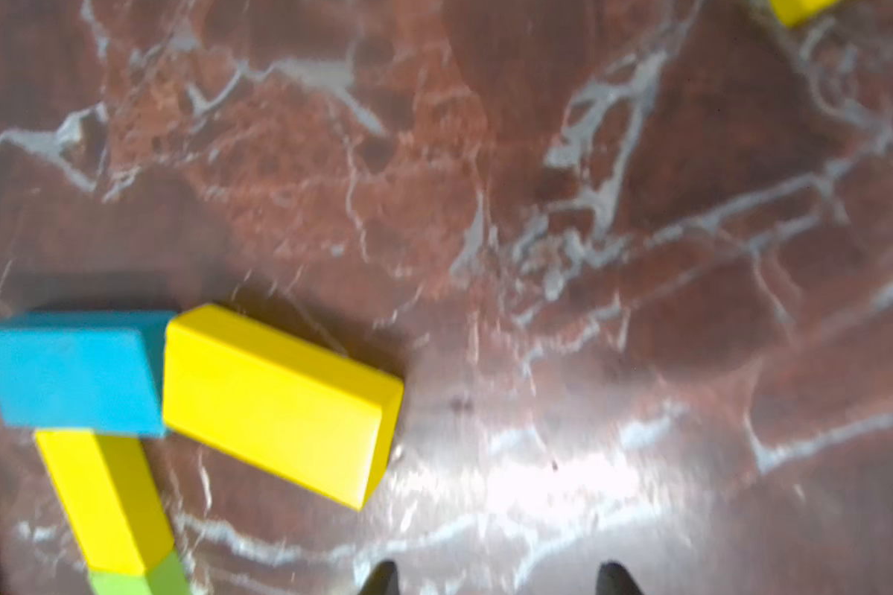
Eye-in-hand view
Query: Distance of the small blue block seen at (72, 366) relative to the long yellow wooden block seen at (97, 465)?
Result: roughly 3.3 centimeters
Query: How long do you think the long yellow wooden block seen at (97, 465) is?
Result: roughly 4.9 centimeters
